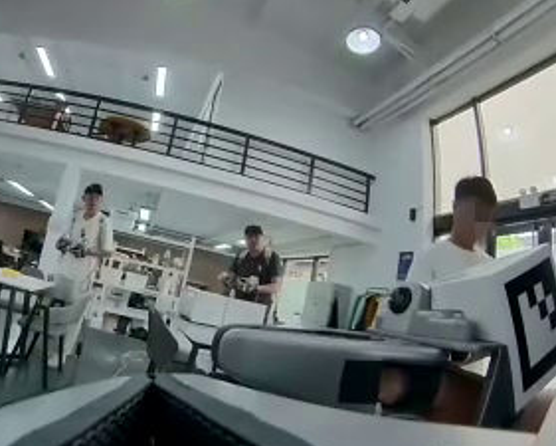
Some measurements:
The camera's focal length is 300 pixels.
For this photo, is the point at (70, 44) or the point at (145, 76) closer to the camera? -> The point at (70, 44)
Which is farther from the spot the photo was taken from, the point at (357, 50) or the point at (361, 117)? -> The point at (361, 117)
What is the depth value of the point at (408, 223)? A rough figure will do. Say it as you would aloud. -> Four hundred eighty-four centimetres
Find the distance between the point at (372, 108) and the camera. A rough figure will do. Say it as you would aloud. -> Five hundred ninety-eight centimetres
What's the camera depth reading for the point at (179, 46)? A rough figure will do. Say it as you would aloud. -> Four hundred eighty centimetres
